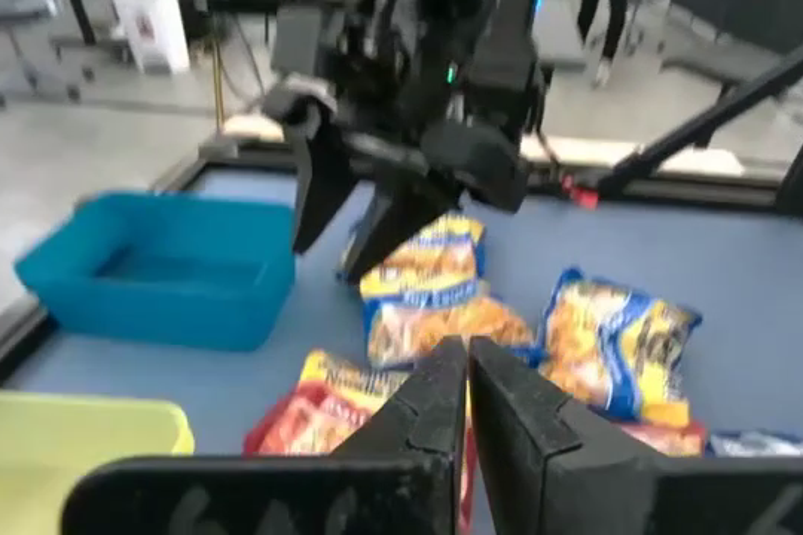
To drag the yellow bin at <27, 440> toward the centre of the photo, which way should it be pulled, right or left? right
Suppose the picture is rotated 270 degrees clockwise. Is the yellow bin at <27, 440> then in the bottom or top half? bottom
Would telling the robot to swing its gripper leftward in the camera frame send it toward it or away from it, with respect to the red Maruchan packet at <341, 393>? toward it
